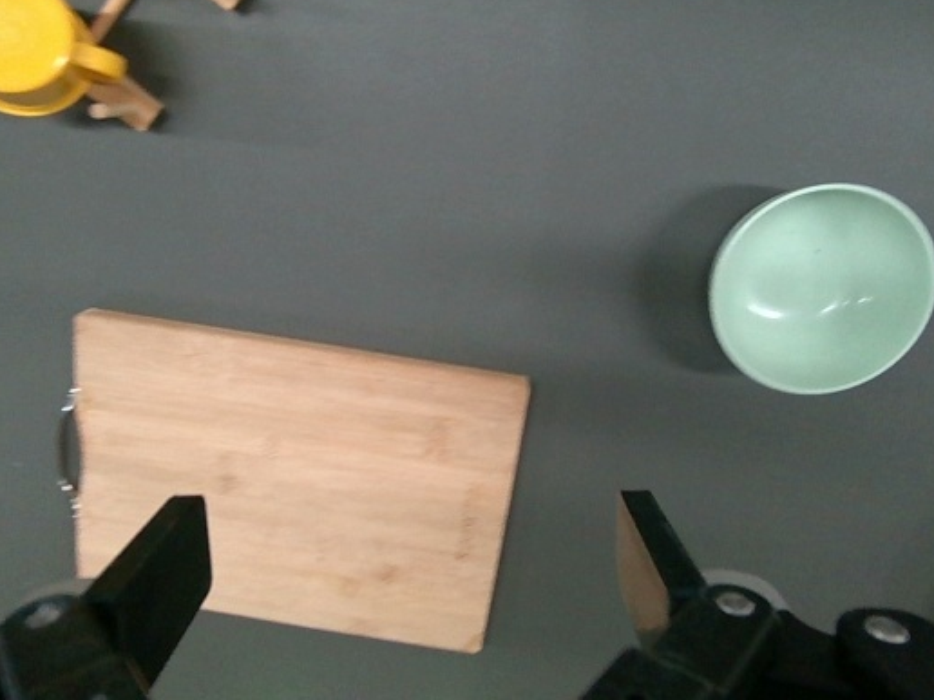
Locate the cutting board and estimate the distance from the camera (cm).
(x=290, y=474), 52.2cm
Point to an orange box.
This photo doesn't show any orange box.
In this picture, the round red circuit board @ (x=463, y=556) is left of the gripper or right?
I can't spot any round red circuit board.
